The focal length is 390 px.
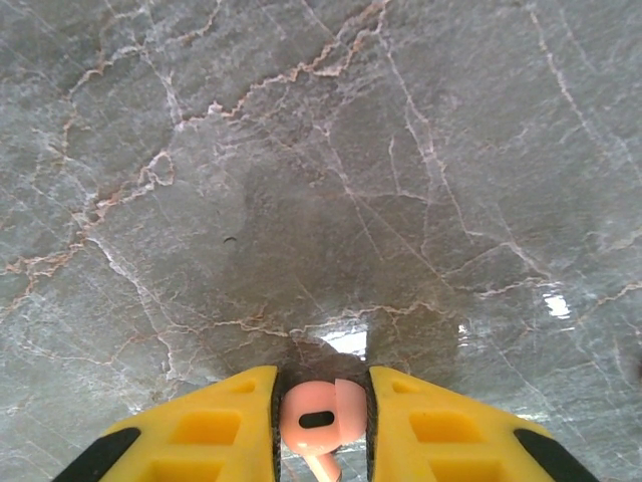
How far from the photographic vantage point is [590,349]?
0.278ft

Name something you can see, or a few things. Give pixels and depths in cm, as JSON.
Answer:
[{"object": "tabletop", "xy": [302, 151], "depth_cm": 7.4}, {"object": "salmon earbud", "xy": [316, 414], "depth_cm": 8.4}]

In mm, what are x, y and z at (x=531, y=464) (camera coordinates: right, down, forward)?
(29, 32, 54)

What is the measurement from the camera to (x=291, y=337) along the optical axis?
0.090 meters

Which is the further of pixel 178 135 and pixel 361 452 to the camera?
pixel 361 452

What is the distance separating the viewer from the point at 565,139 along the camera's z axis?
6.9cm

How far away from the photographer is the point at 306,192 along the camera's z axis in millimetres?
77

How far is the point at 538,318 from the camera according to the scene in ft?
0.272

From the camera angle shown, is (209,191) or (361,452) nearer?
(209,191)

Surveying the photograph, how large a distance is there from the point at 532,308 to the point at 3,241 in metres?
0.116

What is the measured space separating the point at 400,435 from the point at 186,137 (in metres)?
0.065

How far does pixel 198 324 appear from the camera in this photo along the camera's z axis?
9.1 cm

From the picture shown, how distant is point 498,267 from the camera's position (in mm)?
79

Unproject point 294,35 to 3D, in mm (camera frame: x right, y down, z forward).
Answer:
(-5, -34, 66)

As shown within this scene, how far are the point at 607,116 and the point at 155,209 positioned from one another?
3.39 inches

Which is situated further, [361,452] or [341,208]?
[361,452]

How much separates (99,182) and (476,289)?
8.1 centimetres

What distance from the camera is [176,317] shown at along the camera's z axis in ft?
0.297
